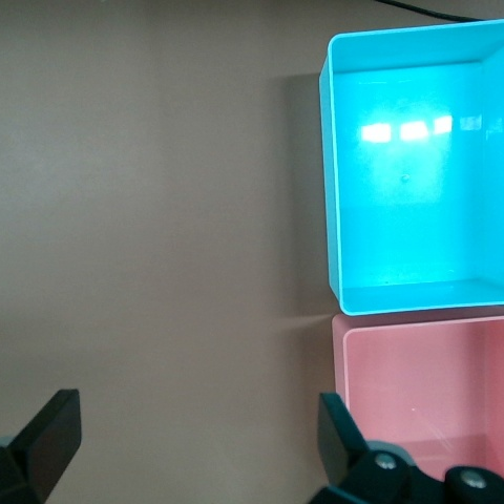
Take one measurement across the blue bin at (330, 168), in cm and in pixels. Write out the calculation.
True size: about 32.3 cm
Opposite edges: (432, 26), (446, 307)
Apparent size = sqrt((446 - 432)^2 + (307 - 26)^2) = 281 px
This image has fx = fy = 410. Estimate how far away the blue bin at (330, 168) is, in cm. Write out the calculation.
Distance = focal length * true size / apparent size = 410 * 32.3 / 281 = 47.1 cm
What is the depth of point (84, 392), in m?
0.61
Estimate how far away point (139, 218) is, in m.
0.57
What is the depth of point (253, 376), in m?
0.60
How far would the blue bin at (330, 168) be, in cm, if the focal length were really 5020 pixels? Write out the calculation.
Distance = focal length * true size / apparent size = 5020 * 32.3 / 281 = 577.0 cm
